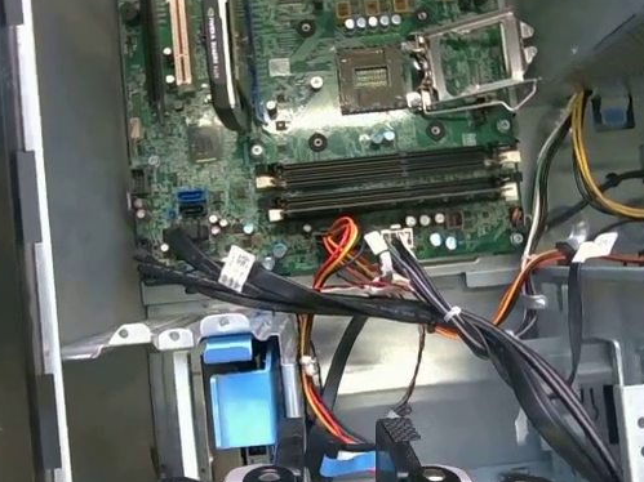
### Checking: how far is the motherboard located at (377, 72) from my camera right now? Reply in plain English.
Its depth is about 12.9 inches.

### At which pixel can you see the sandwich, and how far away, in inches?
This photo doesn't show any sandwich.

### Give me the depth of the spot at pixel (522, 154). Reply in plain English.
Its depth is about 13.2 inches.

